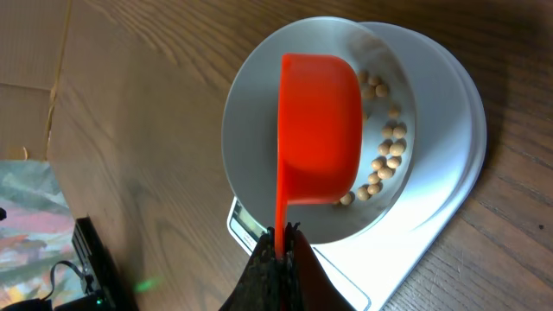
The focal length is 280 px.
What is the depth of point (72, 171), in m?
0.647
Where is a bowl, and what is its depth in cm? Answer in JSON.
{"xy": [331, 35], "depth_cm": 14.6}
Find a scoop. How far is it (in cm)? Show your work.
Position in the image: (320, 93)
Endpoints: (277, 155), (359, 158)
Size in pixels = sqrt((359 - 277)**2 + (158 - 155)**2) = 82 px
Actual size ~ 2.8 cm
Distance = focal length * actual size / size in pixels = 280 * 2.8 / 82 = 9.6 cm
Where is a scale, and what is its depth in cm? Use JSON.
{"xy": [369, 262], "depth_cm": 18.7}
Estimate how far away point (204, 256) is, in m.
0.334
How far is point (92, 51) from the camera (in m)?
0.571
